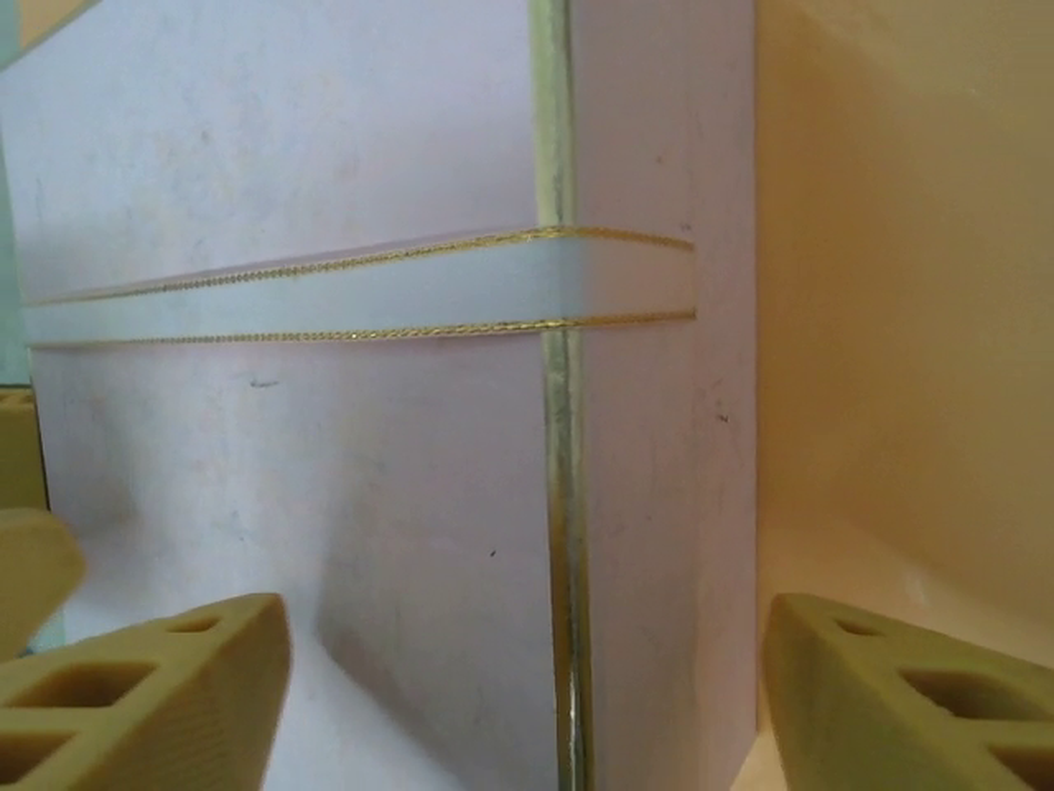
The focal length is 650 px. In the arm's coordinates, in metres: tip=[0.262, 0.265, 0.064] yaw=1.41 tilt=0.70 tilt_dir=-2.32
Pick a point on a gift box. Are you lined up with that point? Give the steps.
Gift box: pixel (297, 460)
Spot straight below the gripper: (527, 625)
Gap right in the picture ≈ -0.028 m
Gap up in the picture ≈ 0.025 m
Picture right, in the arm's axes = (cos(yaw), sin(yaw)) = (cos(1.41), sin(1.41)) = (0.160, 0.987)
Picture up, in the arm's axes = (-sin(yaw), cos(yaw)) = (-0.987, 0.160)
Move = gap right × picture right + gap up × picture up = -0.028 × (0.160, 0.987) + 0.025 × (-0.987, 0.160) = (-0.029, -0.024) m
New position = tip + move = (0.262, 0.265) + (-0.029, -0.024) = (0.233, 0.241) m
Length of the move = √((-0.029)² + (-0.024)²) = 0.038 m
Lined up (within 0.02 m)? 0.038 ≥ 0.02, so no
